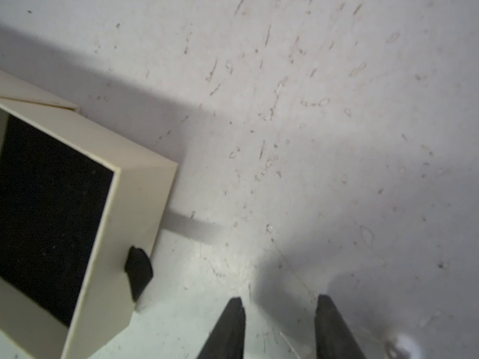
<question>Is the cream drawer-style jewelry box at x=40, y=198 found on the right side of the jaws from the camera's view?</question>
<answer>no</answer>
<question>Looking at this photo, what's the depth of the cream drawer-style jewelry box? Report lengths in centimeters.</question>
<answer>around 10.8 centimeters</answer>
<question>In the wrist cam, what up/down offset separates the end effector's pointing axis from the cream drawer-style jewelry box? Report lengths in centimeters.</question>
<answer>2.7 centimeters up</answer>
